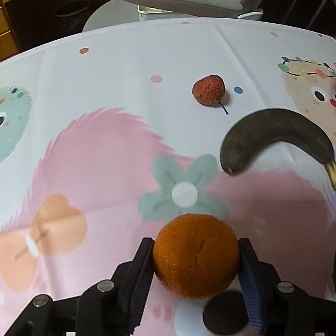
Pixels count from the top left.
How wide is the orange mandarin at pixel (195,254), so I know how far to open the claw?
roughly 4.0 centimeters
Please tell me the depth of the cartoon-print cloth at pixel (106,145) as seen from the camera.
roughly 18.4 centimeters
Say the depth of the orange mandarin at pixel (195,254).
roughly 9.5 centimeters
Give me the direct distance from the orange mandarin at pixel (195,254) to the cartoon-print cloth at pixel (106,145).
roughly 13.5 centimeters
